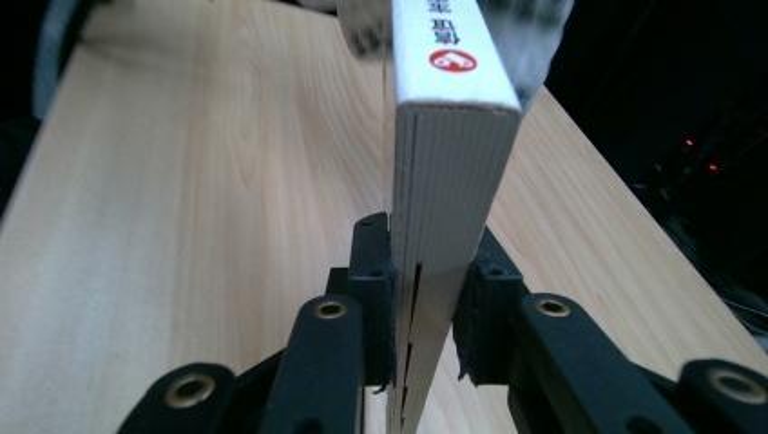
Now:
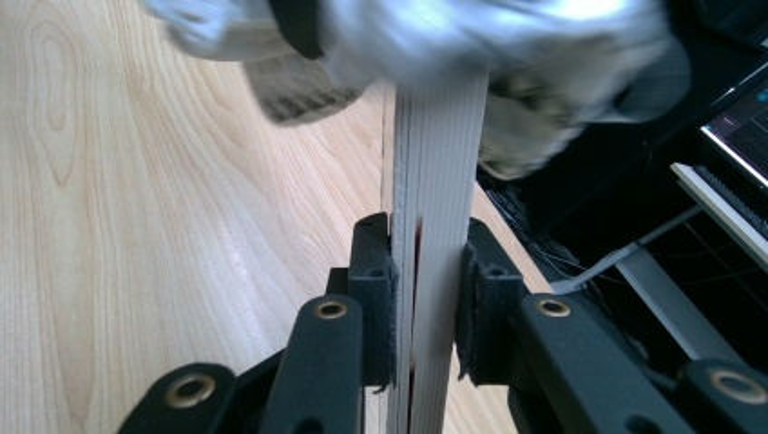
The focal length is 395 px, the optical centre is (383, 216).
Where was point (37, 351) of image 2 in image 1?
[223, 316]
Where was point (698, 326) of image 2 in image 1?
out of view
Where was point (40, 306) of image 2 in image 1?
[227, 279]
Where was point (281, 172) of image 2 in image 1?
hidden
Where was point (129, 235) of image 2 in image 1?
[293, 228]
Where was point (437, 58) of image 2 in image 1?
moved
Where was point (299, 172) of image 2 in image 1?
hidden
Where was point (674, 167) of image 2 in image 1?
out of view
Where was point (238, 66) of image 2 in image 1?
[387, 84]
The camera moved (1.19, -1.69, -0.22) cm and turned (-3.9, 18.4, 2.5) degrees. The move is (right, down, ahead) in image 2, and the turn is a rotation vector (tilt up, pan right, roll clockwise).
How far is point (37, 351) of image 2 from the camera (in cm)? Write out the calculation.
Match in image 1: (223, 316)
Lens distortion: small
Without the rotation = (223, 316) rotated by (3.9, -18.4, -2.5) degrees = (57, 317)
Parallax in y = 317 − 351 = -34 px
Pixels from centre = 317 − 216 = 101 px
Depth = (focal length × move down − pixels from centre × move ahead) ÷ parallax = (395 × (-1.69) − 101 × (-0.22)) ÷ (-34) = (-667.55 − (-22.22)) ÷ (-34) = -645.33 ÷ (-34) = 19.0 cm
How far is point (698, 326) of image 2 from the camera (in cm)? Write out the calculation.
Match in image 1: out of view, so can't triangulate
Depth ≈ 157.0 cm
